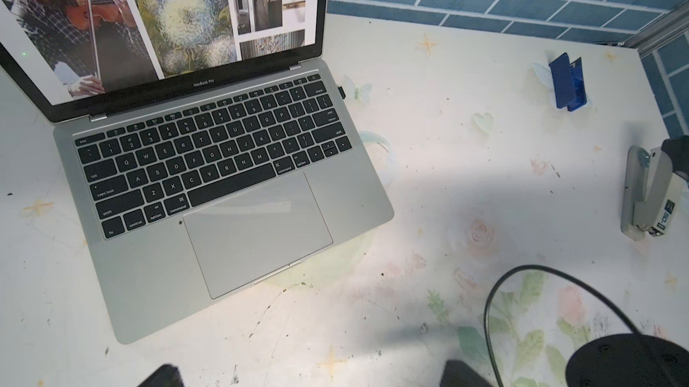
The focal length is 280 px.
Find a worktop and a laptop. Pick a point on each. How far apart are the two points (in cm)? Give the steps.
Worktop: pixel (459, 168), depth: about 37.4 cm
Laptop: pixel (234, 241), depth: about 28.9 cm
Difference across the image: about 29.4 cm
Depth difference = 37.4 - 28.9 = 8.5 cm
Total distance = sqrt(difference across the image^2 + depth difference^2) = sqrt(29.4^2 + 8.5^2) = 30.6 cm
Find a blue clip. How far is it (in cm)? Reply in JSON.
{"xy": [568, 82], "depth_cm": 43.3}
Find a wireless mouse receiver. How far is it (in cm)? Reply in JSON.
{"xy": [341, 91], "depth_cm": 35.6}
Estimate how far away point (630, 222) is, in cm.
40.9
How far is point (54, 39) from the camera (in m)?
0.23
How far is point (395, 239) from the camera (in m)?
0.33
